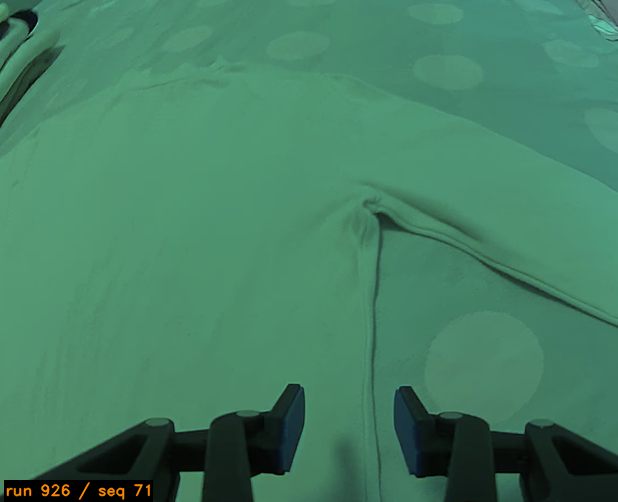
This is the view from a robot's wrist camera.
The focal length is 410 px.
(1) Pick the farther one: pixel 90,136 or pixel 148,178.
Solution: Pixel 90,136
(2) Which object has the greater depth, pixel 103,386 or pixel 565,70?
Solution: Pixel 565,70
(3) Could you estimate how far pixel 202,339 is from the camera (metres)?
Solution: 0.255 meters
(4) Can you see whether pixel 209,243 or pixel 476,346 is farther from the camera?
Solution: Pixel 209,243
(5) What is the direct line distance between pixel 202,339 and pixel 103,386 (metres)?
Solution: 0.080 meters
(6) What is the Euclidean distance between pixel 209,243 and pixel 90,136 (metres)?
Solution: 0.245 meters
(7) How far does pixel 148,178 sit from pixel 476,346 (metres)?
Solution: 0.297 meters
